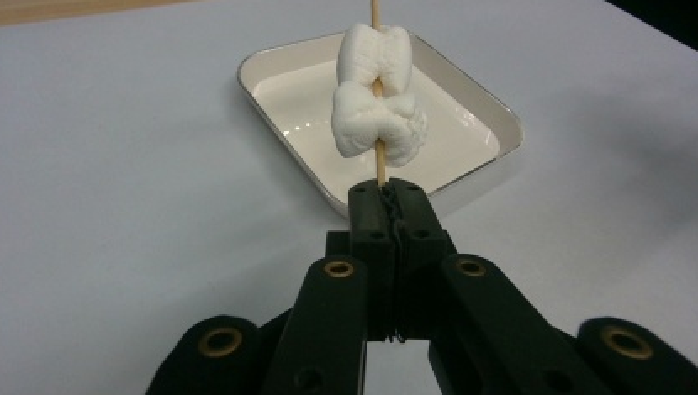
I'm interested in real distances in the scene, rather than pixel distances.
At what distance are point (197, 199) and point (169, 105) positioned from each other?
0.259 ft

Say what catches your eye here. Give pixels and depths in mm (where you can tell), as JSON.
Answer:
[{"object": "shallow white square tray", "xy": [512, 133], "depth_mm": 244}, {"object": "thin wooden skewer", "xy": [379, 160]}]

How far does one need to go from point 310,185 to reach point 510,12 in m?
0.321

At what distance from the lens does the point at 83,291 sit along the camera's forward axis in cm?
15.6

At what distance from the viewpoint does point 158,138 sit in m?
0.213

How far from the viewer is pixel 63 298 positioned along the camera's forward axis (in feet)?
0.503

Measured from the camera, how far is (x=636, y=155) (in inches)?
10.67

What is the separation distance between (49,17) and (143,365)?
310 mm

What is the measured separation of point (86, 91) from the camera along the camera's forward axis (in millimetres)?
227

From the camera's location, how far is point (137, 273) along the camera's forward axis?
16.4cm

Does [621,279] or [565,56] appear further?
[565,56]

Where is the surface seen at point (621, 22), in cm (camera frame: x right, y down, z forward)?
(30.8, -19.8, 41.1)

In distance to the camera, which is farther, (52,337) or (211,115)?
(211,115)

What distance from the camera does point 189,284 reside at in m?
0.165

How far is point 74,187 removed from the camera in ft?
0.610

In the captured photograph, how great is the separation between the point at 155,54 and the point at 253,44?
0.070 m

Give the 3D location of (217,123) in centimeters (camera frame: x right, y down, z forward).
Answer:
(-8.2, -4.6, 22.7)
